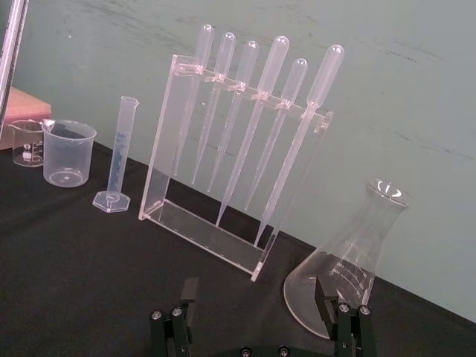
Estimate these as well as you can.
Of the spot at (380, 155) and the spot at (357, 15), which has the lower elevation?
The spot at (380, 155)

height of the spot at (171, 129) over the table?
11.6 cm

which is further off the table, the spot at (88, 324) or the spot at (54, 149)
The spot at (54, 149)

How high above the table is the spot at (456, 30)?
34.3 cm

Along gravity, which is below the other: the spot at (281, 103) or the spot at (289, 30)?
The spot at (281, 103)

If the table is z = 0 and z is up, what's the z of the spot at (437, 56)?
30.0 cm

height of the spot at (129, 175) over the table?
0.0 cm

